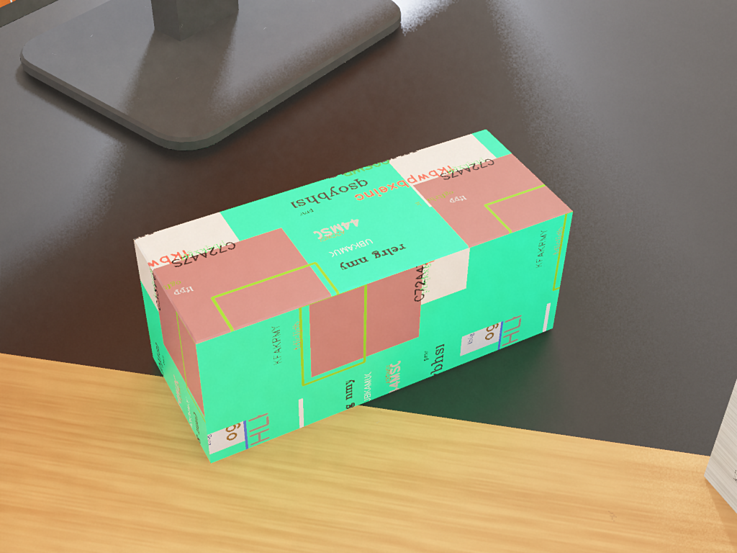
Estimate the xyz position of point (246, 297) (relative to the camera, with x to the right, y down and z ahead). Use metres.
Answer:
(-0.050, 0.009, 0.464)

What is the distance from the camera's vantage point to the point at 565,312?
0.571 metres

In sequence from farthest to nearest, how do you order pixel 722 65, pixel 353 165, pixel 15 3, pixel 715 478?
pixel 722 65, pixel 353 165, pixel 15 3, pixel 715 478

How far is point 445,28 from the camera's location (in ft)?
2.559

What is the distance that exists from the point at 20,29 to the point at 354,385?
0.412 meters

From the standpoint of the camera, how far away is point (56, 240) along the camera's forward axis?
607 mm

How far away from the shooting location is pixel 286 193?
1.695ft

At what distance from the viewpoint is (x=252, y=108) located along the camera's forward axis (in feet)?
2.255

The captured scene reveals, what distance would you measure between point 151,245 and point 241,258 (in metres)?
0.040

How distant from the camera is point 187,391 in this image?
49.1cm

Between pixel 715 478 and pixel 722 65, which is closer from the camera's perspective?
pixel 715 478

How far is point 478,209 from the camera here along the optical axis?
510mm

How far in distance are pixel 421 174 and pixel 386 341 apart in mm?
83

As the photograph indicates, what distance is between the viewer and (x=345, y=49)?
0.739 m

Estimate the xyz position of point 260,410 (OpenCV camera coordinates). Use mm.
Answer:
(-47, 58, 490)

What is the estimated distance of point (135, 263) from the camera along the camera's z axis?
1.950 feet

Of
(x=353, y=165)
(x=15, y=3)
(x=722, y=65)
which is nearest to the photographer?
(x=15, y=3)

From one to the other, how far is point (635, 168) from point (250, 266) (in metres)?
0.283

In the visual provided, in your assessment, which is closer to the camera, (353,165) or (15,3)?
(15,3)

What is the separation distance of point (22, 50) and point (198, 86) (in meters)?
0.125

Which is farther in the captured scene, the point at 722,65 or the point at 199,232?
the point at 722,65

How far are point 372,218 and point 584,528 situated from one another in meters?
0.162

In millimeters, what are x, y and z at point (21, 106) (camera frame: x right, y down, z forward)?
(-216, -105, 701)
